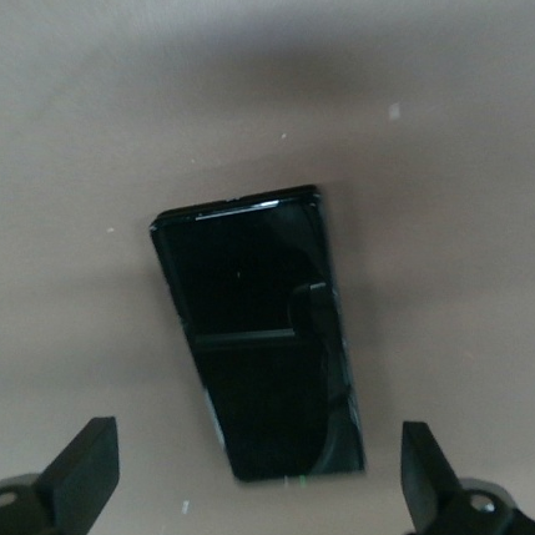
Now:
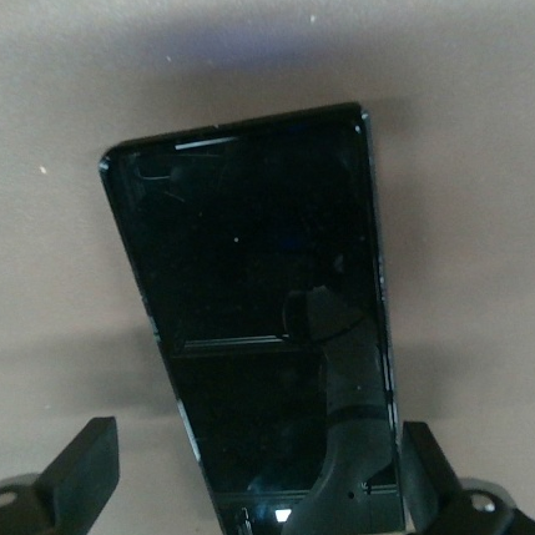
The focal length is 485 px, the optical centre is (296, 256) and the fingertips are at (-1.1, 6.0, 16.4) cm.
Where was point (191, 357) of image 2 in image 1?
[210, 350]
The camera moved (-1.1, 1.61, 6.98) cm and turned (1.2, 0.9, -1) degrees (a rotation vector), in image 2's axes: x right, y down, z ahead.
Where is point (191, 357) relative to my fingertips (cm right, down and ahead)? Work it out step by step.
In image 1: (210, 350)
Lens distortion: small, but the point shifts too little to triangulate reliably
Estimated depth ≈ 14.6 cm
Right of the camera = (x - centre x) × depth / focal length = (191 - 296) × 14.6 / 485 = -3.2 cm
Down from the camera = (y - centre y) × depth / focal length = (357 - 256) × 14.6 / 485 = 3.0 cm
From the fingertips = (right, down, depth) - fingertips = (-3.2, 3.0, 14.6) - (-1.1, 6.0, 16.4) = (-2.1, -3.0, -1.8) cm
Is that point where the fingertips would close? no
